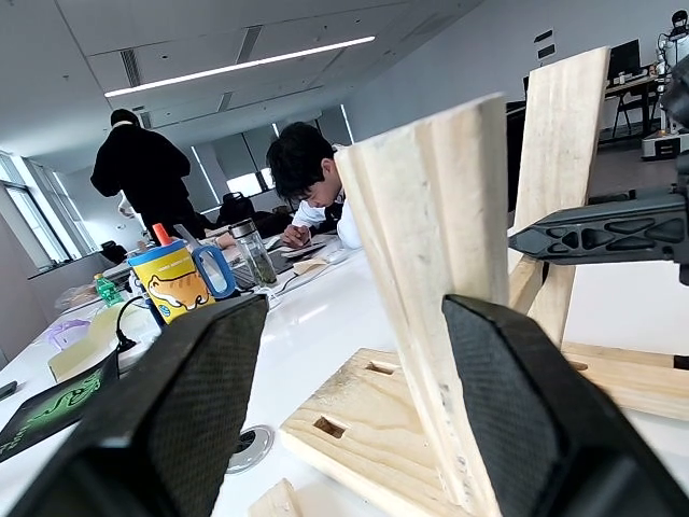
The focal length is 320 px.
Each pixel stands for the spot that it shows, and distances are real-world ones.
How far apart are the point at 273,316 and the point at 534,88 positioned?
587 mm

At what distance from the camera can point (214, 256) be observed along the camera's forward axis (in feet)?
1.96

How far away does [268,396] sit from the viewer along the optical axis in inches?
16.06

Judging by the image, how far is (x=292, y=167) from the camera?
3.076ft

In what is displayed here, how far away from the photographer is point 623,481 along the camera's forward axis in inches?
1.73

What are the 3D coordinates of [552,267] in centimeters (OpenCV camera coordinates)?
(11.2, -0.8, 18.3)

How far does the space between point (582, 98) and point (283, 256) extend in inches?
38.57

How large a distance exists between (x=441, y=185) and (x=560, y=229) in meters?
0.13

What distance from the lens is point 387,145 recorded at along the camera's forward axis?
0.286 ft

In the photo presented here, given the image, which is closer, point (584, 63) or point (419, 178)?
point (419, 178)

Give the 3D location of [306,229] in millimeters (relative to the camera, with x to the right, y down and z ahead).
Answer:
(-173, -198, 1232)

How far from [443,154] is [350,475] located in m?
0.23

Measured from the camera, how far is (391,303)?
11.8 cm

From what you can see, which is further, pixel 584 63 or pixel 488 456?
pixel 584 63

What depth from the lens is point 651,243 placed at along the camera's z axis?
159mm

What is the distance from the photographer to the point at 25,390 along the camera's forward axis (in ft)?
2.53

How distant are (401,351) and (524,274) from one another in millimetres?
88

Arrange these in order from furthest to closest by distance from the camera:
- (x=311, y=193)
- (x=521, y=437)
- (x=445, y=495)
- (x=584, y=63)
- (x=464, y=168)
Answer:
1. (x=311, y=193)
2. (x=445, y=495)
3. (x=584, y=63)
4. (x=464, y=168)
5. (x=521, y=437)

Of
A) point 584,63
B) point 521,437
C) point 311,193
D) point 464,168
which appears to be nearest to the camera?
point 521,437

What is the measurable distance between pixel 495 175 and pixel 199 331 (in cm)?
8.1

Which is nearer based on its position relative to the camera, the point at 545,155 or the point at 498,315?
the point at 498,315

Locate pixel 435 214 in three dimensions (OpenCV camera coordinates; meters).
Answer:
(0.023, -0.019, 0.090)

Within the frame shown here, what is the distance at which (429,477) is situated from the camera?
0.22 m
